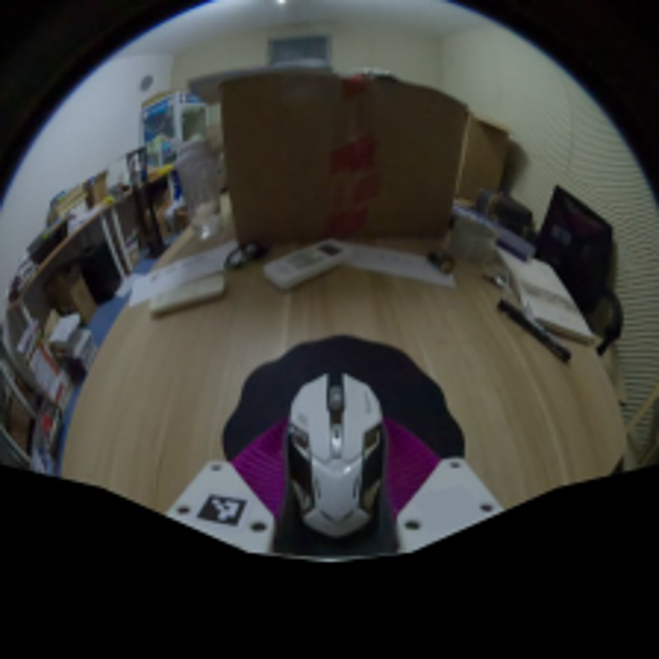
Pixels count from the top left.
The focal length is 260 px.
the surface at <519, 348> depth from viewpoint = 26.2 cm
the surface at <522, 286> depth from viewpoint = 33.5 cm
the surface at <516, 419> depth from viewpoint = 19.4 cm
